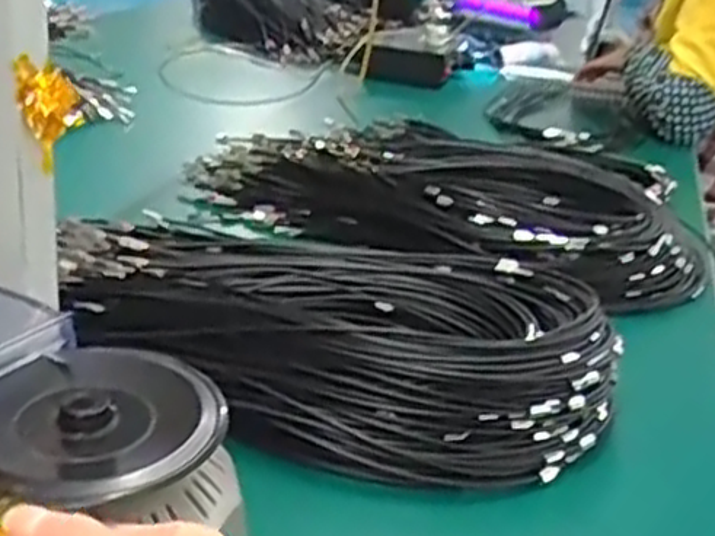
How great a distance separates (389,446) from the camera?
0.61 m

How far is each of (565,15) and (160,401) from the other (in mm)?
2139

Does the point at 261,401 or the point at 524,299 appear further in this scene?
the point at 524,299

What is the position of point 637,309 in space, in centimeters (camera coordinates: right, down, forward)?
(26.7, 4.0, 90.5)

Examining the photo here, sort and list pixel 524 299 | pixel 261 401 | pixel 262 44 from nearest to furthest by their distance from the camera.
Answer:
pixel 261 401 < pixel 524 299 < pixel 262 44

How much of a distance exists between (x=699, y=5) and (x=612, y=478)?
2.936 ft

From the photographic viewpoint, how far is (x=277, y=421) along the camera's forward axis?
2.016 ft

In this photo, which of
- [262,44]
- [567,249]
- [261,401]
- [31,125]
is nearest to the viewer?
[31,125]

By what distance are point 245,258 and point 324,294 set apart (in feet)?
0.30

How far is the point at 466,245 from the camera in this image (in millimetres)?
919

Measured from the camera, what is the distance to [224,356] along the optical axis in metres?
0.64

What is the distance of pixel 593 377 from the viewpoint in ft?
2.15

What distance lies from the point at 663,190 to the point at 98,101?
786 millimetres

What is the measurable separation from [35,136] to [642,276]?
0.61 m

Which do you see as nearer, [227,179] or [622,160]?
[227,179]

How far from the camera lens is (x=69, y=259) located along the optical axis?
2.623 ft

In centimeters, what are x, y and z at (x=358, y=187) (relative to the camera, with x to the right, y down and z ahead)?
(0.2, -8.6, 100.6)

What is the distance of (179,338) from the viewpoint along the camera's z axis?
65.9cm

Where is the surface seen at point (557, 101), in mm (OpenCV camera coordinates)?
(352, -294, 1668)

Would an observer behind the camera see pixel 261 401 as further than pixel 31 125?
Yes

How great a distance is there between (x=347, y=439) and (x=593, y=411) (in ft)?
0.59

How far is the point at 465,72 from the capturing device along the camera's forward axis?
177.1cm

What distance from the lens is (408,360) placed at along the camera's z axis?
62.4 cm
